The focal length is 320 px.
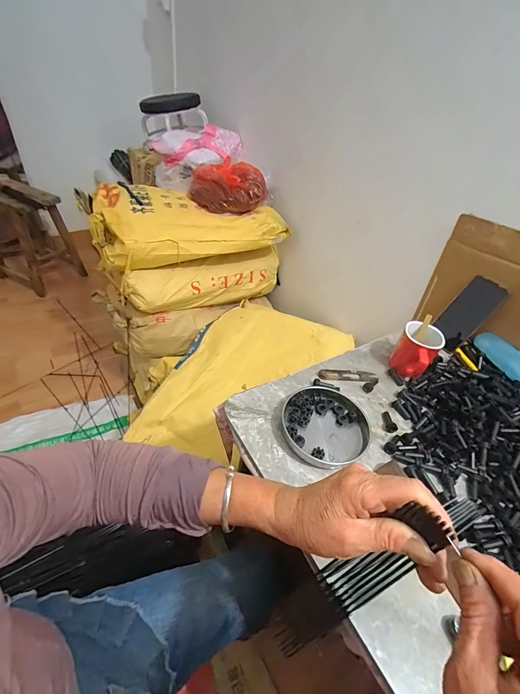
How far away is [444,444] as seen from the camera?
0.516 metres

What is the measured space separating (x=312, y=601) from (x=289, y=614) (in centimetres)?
6.6

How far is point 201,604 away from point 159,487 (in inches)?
13.60

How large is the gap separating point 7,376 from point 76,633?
168.1 cm

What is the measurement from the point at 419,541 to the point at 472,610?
0.048 metres

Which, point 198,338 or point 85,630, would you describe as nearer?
point 85,630

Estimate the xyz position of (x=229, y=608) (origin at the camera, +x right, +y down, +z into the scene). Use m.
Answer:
(-0.050, 0.433, 0.528)

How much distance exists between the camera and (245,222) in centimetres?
114.0

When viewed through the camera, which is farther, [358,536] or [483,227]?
[483,227]

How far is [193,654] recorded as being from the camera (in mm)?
498

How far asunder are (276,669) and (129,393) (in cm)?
115.8

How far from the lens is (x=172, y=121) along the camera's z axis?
1652mm

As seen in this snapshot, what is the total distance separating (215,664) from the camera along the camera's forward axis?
2.952 ft

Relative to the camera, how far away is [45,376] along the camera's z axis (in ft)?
5.277

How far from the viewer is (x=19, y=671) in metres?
0.223

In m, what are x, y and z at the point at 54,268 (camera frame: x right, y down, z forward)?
(-1.529, -0.583, 2.375)

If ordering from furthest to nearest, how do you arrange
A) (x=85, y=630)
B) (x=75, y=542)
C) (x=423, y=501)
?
(x=75, y=542), (x=85, y=630), (x=423, y=501)

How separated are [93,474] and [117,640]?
0.980 ft

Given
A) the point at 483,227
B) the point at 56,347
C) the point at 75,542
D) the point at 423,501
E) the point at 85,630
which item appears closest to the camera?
the point at 423,501

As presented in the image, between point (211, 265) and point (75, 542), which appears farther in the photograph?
point (211, 265)

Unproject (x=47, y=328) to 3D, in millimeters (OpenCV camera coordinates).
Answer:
(-1283, -110, 1919)

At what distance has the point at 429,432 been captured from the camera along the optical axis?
21.30 inches

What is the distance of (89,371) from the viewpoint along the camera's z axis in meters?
1.653
